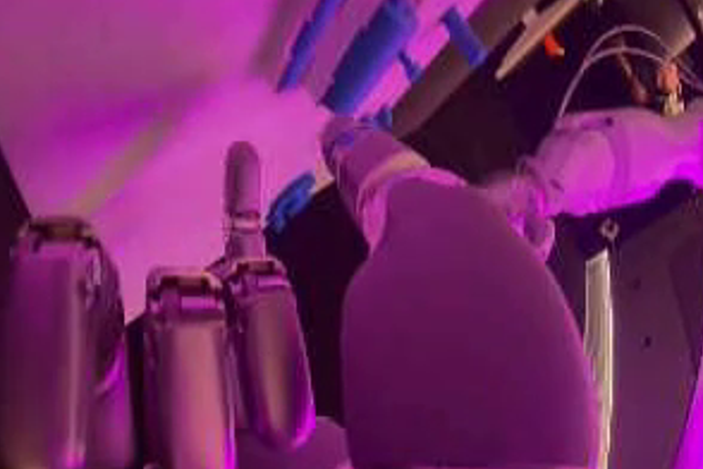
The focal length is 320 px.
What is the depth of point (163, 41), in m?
0.09
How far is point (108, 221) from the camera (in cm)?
14.4
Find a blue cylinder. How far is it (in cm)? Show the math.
Position in the image: (369, 56)
Endpoints: (330, 109), (409, 1)
Size in the image = √((409 - 330)² + (109 - 1)²) = 134 px
Physical size ≈ 6.1 cm
Depth = focal length · physical size / size in the image = 320 · 6.1 / 134 = 14.6 cm
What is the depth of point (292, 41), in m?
0.13
